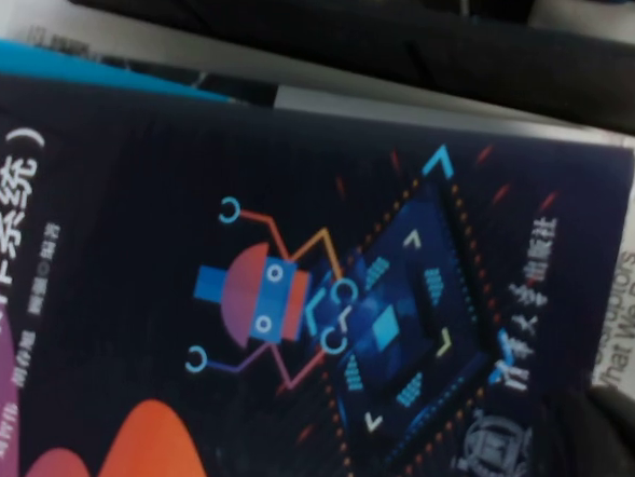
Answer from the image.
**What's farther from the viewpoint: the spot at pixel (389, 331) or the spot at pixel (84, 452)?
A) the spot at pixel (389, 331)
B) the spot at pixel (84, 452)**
B

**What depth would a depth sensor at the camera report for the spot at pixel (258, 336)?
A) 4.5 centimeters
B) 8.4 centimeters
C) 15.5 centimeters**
C

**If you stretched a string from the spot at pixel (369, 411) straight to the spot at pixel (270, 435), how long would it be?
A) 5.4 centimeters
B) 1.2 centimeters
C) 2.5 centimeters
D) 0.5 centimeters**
C

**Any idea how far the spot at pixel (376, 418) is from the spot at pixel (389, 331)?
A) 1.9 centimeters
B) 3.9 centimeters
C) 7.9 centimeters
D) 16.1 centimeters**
A

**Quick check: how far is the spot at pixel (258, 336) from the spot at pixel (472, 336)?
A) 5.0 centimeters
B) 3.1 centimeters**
A

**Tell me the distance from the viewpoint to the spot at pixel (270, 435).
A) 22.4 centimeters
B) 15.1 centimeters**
B

